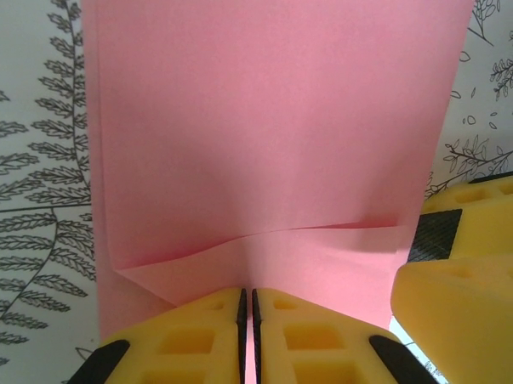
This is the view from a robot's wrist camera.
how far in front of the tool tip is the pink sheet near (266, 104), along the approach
0.012 meters more.
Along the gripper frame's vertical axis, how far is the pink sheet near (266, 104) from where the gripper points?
Shift 0.053 meters up.
